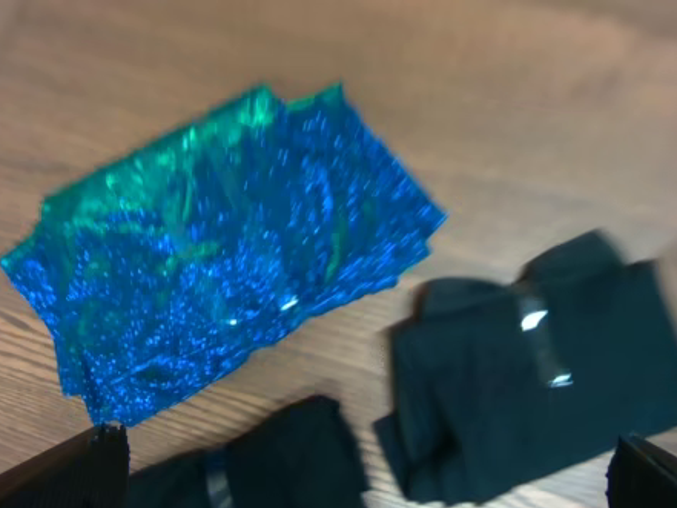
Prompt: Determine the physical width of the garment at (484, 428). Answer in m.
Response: Something like 0.129 metres.

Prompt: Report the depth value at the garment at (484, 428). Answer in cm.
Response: Roughly 31.1 centimetres.

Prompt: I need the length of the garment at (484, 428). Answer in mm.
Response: 210 millimetres, roughly.

